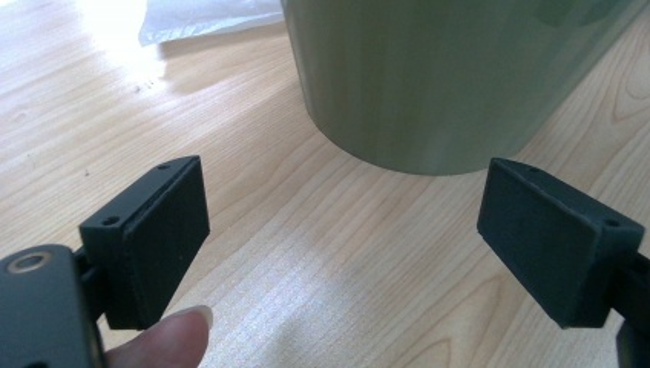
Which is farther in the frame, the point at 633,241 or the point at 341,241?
the point at 341,241

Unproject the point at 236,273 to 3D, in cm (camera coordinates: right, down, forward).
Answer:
(-4.2, 4.4, 16.3)

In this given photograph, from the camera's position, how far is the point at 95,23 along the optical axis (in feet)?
1.013

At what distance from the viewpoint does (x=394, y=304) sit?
5.94 inches

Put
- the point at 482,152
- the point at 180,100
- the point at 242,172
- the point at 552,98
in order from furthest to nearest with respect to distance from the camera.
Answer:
the point at 180,100
the point at 242,172
the point at 482,152
the point at 552,98

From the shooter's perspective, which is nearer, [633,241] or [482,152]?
[633,241]

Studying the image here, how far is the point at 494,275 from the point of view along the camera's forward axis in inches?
6.14

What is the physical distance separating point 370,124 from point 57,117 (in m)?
0.225

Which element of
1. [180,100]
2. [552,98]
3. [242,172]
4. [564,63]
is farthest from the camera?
[180,100]

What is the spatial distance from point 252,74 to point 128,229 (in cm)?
20.8

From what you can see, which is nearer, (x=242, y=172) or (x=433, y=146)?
(x=433, y=146)

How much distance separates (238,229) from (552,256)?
141 mm

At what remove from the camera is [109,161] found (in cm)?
20.9

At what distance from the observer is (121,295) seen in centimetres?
6.8

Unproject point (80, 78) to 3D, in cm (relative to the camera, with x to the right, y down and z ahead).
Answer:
(-19.2, -8.3, 26.0)

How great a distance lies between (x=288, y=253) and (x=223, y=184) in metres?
0.060

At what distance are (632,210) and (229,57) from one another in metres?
0.280

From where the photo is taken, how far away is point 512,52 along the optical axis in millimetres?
119

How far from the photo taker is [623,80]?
0.228m

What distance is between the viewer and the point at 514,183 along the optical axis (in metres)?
0.086

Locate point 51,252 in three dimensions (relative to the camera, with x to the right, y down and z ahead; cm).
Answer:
(-5.4, 1.4, 6.5)

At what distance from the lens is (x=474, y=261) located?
6.31 inches

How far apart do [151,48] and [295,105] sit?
0.491 feet
